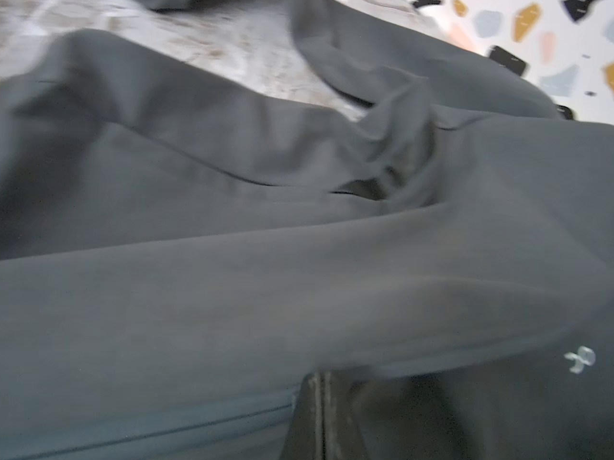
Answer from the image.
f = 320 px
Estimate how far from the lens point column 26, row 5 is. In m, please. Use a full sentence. The camera sees point column 26, row 5 at a depth of 0.306 m.
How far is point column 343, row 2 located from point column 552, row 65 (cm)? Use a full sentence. The direct distance between point column 343, row 2 and point column 552, row 65 works out to 26.7 cm.
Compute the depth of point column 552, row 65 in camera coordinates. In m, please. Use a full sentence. Seen from the camera, point column 552, row 65 lies at a depth of 0.357 m.
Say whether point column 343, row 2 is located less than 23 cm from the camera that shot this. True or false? False
